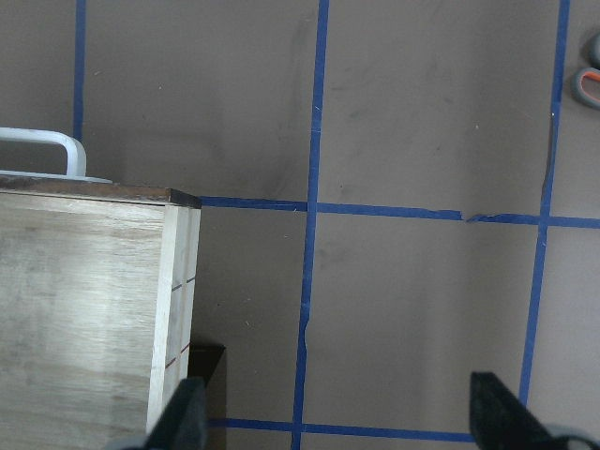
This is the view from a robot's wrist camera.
wrist cam: the scissors seen at column 577, row 82 above or below the jaws' center line, how far
I need it in inches. Digits only. Positive means up. Answer: 6.7
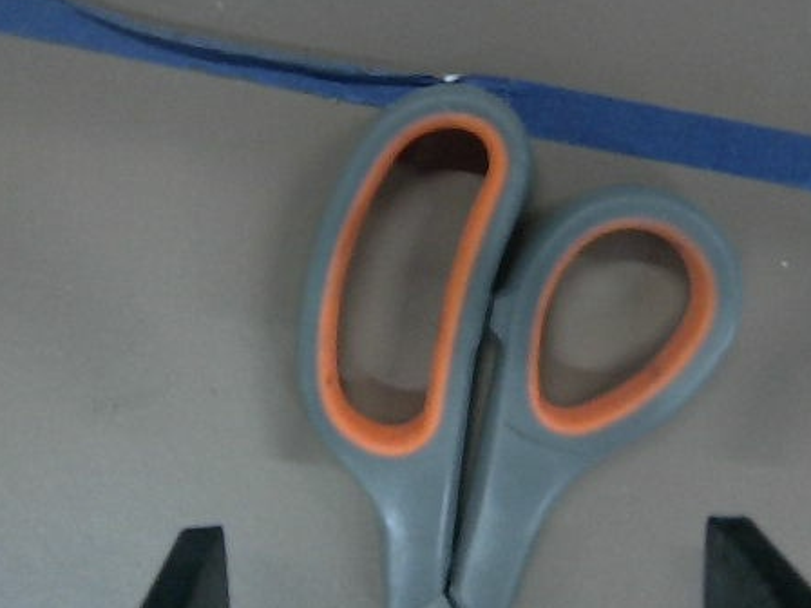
wrist cam: the scissors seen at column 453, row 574 above or below the jaws' center line, how far
I need it in inches. Digits only. Count up as positive. Answer: -0.3
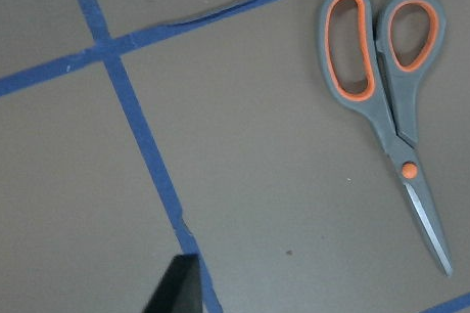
wrist cam: the scissors above or below the jaws' center line, how far
I need it in inches. Digits only. Positive means up. Answer: 1.2
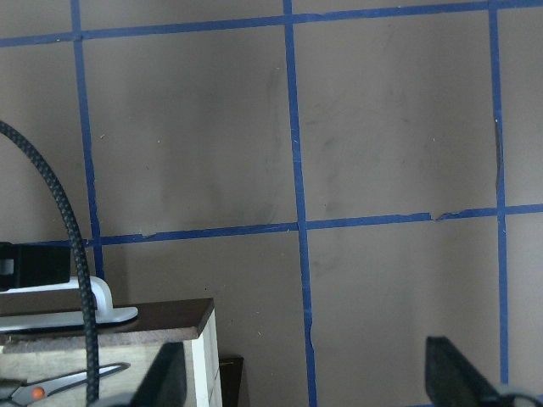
wrist cam: the scissors seen at column 15, row 392 above or below the jaws' center line, how far
I need it in inches. Digits only. Use signs: + is up. Answer: -4.9
